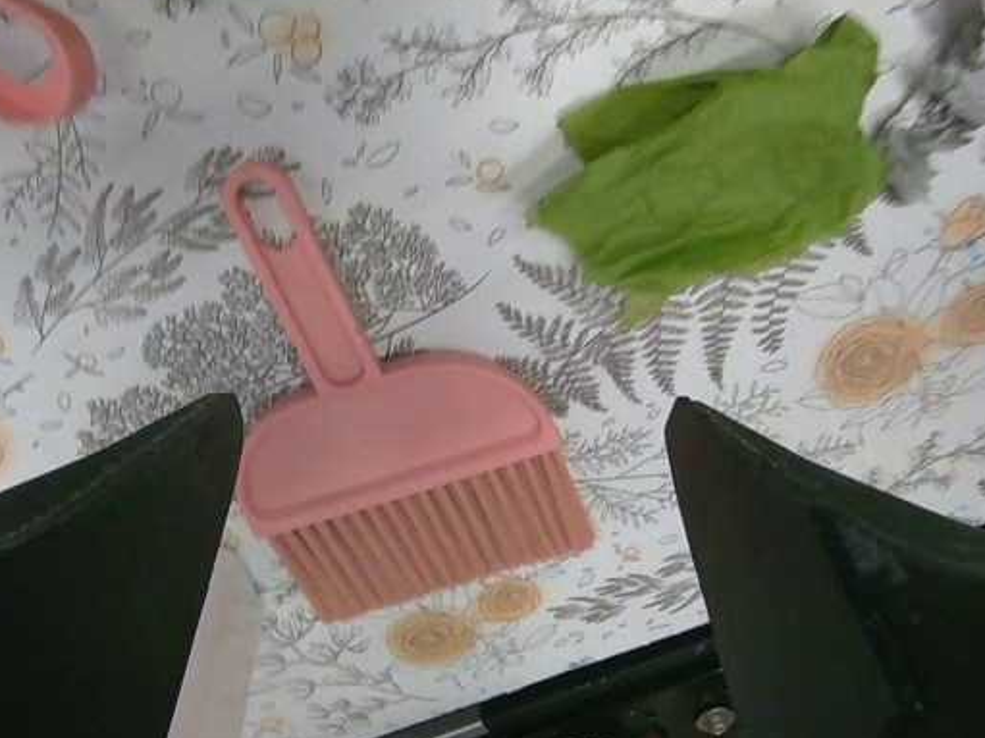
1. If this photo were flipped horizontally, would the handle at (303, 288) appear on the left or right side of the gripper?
right
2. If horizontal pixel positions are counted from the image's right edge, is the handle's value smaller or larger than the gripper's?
larger
